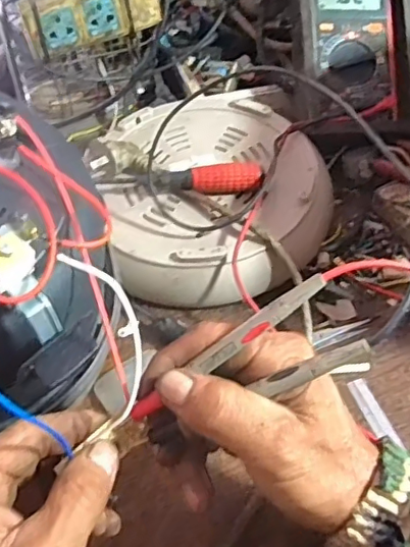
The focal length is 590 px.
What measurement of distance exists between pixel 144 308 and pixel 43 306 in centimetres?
18.6

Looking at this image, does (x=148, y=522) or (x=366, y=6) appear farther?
(x=366, y=6)

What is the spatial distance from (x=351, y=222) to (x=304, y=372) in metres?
0.28

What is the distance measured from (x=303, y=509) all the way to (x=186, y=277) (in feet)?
0.69

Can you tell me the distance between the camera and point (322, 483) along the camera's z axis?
0.883 feet

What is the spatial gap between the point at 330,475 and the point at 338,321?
19.3 centimetres

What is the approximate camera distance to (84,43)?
574mm

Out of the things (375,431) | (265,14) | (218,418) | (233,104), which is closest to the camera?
(218,418)

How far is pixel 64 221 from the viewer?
1.005 feet

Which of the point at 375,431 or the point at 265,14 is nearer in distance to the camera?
the point at 375,431

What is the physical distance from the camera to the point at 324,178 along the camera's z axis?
0.50 meters

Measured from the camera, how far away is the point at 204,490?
0.29 m

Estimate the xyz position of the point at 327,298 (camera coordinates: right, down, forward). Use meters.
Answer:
(0.095, 0.019, 0.469)

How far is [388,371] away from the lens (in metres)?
0.43

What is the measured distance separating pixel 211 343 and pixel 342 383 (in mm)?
164

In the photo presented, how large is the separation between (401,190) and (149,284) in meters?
0.24

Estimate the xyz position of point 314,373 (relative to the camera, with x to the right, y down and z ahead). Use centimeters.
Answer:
(4.9, 4.5, 27.4)

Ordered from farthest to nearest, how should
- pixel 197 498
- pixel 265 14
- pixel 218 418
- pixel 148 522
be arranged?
pixel 265 14, pixel 148 522, pixel 197 498, pixel 218 418

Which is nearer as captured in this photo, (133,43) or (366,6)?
(366,6)

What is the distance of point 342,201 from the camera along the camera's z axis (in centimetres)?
54.7

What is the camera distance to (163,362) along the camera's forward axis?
11.45 inches

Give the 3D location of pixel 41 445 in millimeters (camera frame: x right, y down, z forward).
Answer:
(-76, 80, 277)

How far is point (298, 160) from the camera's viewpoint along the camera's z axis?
0.50 meters
